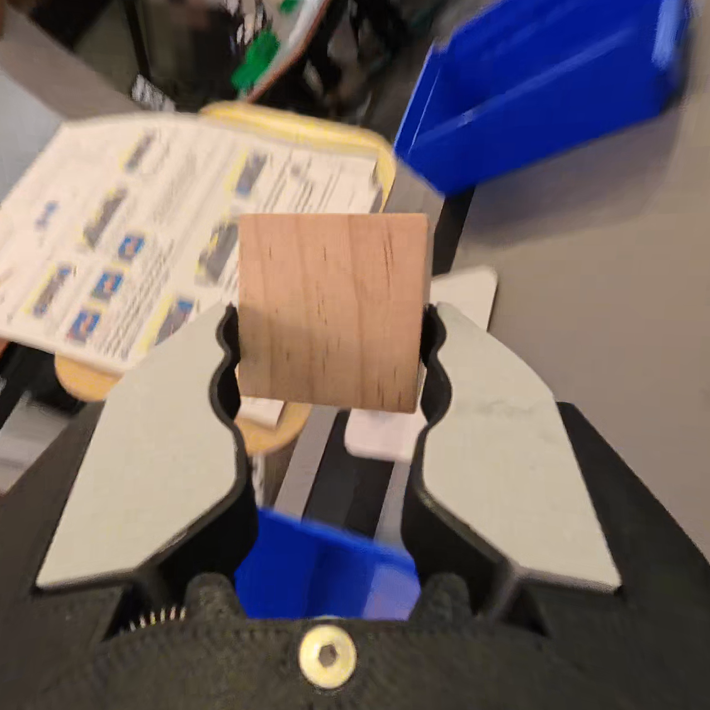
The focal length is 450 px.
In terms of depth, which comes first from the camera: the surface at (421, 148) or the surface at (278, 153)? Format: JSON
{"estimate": "surface at (278, 153)"}

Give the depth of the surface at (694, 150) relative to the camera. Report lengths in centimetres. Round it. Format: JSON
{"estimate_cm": 41}

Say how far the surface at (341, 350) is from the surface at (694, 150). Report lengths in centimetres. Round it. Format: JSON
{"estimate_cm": 46}

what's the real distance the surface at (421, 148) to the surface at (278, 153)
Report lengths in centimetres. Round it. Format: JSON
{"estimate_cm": 20}

